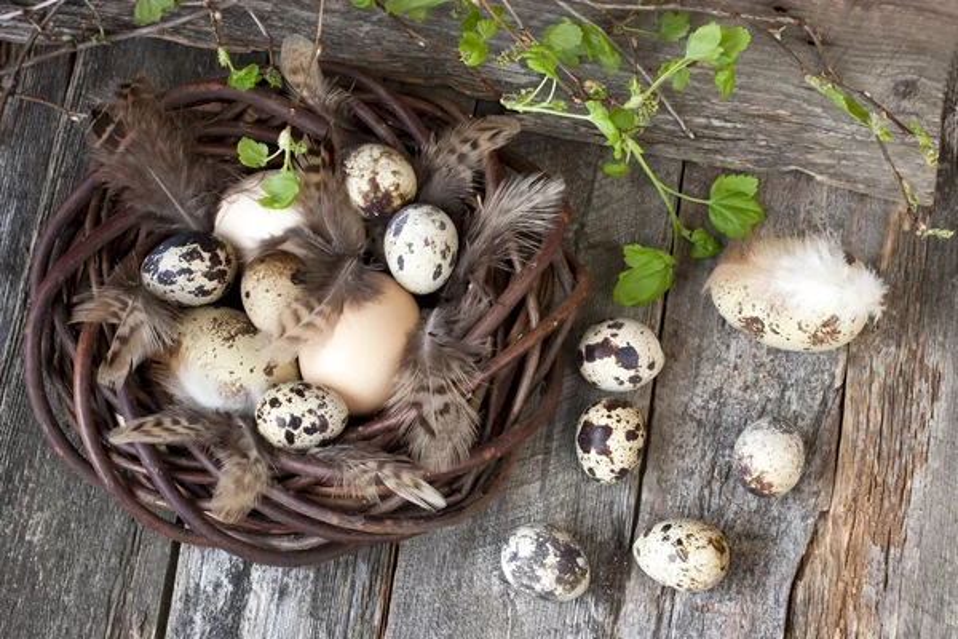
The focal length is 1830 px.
Question: How wide must the gripper open to fit around the quail egg at pixel (682, 555)?
A: 0.025 m
B: 0.015 m
Answer: A

Question: Tell me how far it is between the brown egg at pixel (364, 350) and the quail egg at pixel (682, 555).
A: 0.139 m
B: 0.038 m
C: 0.020 m
D: 0.073 m
Answer: A

Question: What distance separates the quail egg at pixel (682, 555) from the camera?
A: 1.051 m
B: 0.415 m
C: 0.661 m
Answer: C

